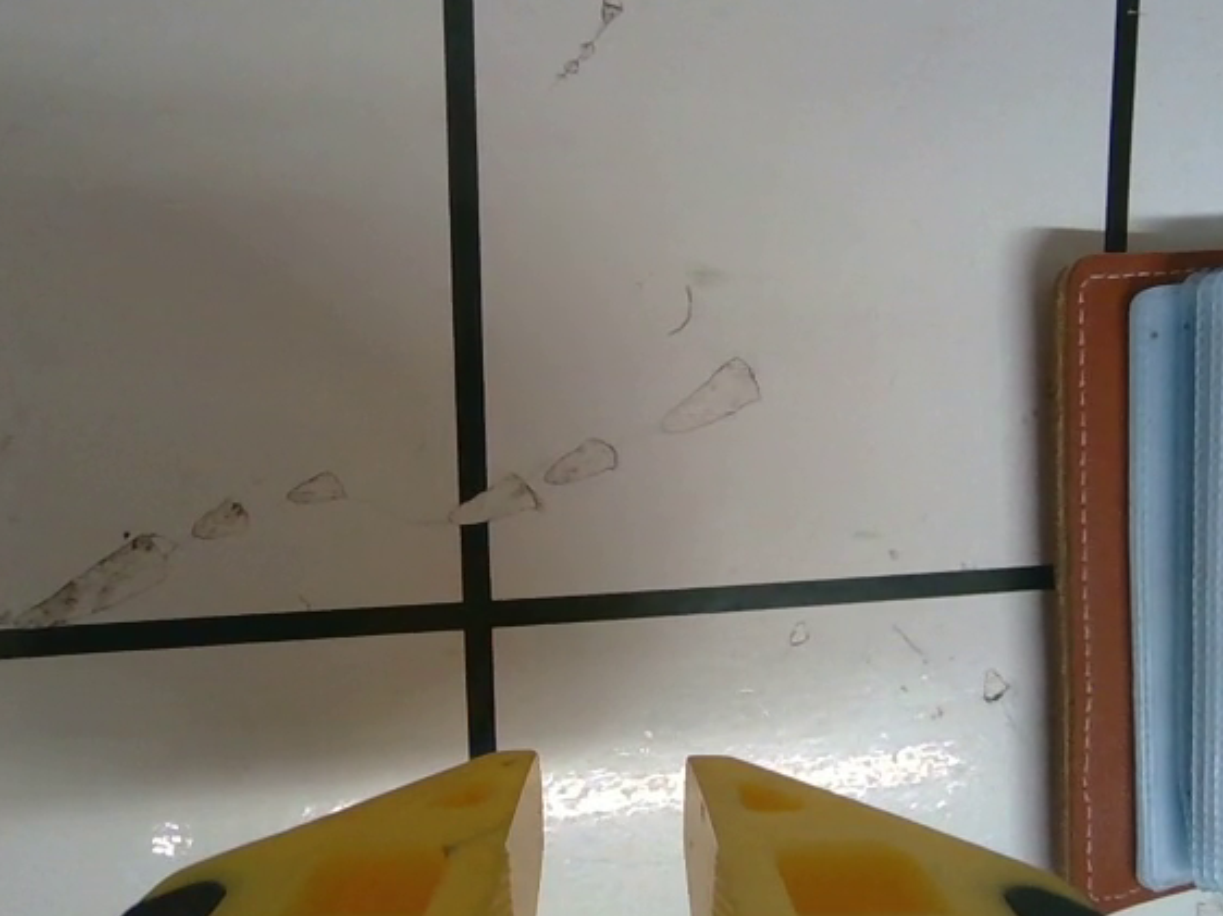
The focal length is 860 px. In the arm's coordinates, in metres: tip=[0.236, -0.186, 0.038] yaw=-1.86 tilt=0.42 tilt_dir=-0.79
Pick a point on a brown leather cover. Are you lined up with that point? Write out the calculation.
Brown leather cover: pixel (1095, 803)
Going straight down, the gripper lands at: (565, 697)
Gap right in the picture ≈ 0.083 m
Gap up in the picture ≈ -0.020 m
Picture right, in the arm's axes = (cos(yaw), sin(yaw)) = (cos(-1.86), sin(-1.86)) = (-0.285, -0.958)
Picture up, in the arm's axes = (-sin(yaw), cos(yaw)) = (0.958, -0.285)
Move = gap right * picture right + gap up * picture up = 0.083 * (-0.285, -0.958) + (-0.020) * (0.958, -0.285) = (-0.043, -0.074) m
New position = tip + move = (0.236, -0.186) + (-0.043, -0.074) = (0.193, -0.260) m
Distance to move = sqrt((-0.043)^2 + (-0.074)^2) = 0.086 m
Lined up (within 0.02 m)? 0.086 >= 0.02, so no
